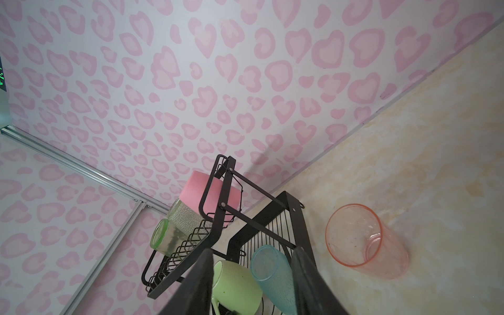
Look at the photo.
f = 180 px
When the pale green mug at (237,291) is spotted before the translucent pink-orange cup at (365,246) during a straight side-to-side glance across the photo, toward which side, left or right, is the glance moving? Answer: Right
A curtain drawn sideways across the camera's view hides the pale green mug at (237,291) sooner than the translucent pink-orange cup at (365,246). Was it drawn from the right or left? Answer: Left
